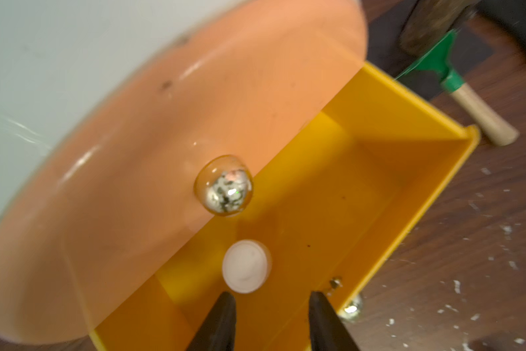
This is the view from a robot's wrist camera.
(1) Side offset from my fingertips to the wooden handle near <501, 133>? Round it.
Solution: 29cm to the right or so.
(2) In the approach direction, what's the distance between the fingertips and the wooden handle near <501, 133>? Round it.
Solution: 20cm.
